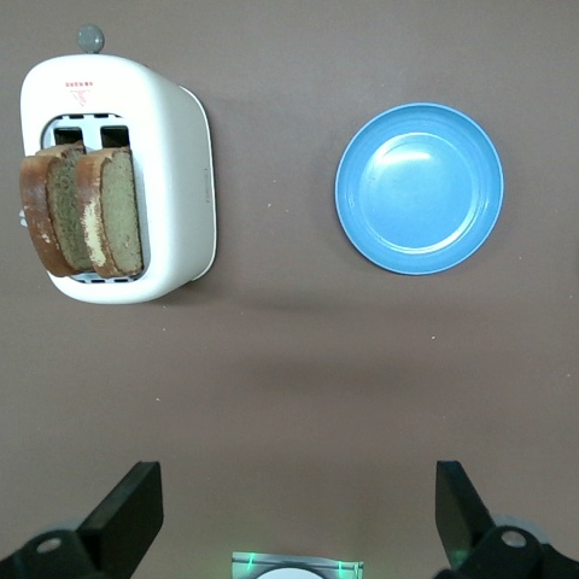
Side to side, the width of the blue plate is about 19.6 centimetres.
